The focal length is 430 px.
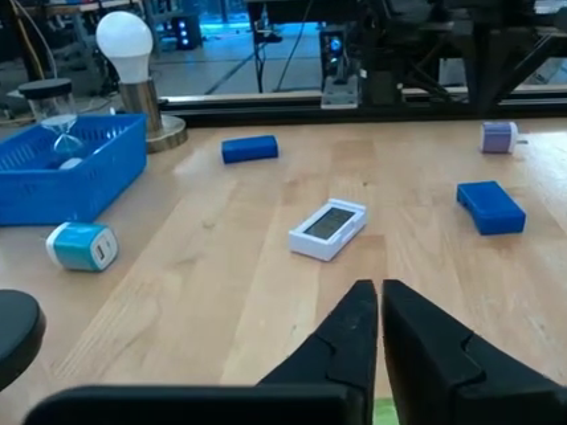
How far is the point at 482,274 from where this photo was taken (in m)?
0.272

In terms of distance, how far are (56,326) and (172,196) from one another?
0.567 ft

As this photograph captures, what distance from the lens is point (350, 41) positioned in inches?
21.59

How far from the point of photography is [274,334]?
24.9 centimetres

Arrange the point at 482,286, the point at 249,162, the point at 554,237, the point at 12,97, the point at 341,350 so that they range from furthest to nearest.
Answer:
the point at 12,97, the point at 249,162, the point at 554,237, the point at 482,286, the point at 341,350

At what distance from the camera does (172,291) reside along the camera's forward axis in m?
0.296

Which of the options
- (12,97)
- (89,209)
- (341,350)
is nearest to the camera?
(341,350)

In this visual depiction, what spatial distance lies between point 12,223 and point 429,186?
1.215 ft

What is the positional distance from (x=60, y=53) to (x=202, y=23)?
1.271m

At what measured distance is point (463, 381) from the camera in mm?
56

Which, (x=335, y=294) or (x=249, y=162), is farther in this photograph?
(x=249, y=162)

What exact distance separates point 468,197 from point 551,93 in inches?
13.11

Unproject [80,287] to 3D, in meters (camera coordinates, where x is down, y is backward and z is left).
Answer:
(0.052, -0.311, 0.138)

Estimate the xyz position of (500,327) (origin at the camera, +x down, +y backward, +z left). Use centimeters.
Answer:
(6.6, -23.0, -12.3)

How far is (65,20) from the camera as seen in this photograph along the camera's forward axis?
3804mm

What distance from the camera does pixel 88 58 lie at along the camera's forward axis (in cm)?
388.4

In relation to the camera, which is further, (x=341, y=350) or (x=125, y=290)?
(x=125, y=290)

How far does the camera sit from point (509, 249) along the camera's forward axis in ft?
0.958

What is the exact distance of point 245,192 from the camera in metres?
0.416

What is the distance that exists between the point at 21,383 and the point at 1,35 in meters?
4.204

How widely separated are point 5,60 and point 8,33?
0.204 metres

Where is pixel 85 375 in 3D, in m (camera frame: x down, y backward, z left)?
(0.087, -0.240, 0.105)

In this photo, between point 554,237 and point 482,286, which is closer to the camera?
point 482,286
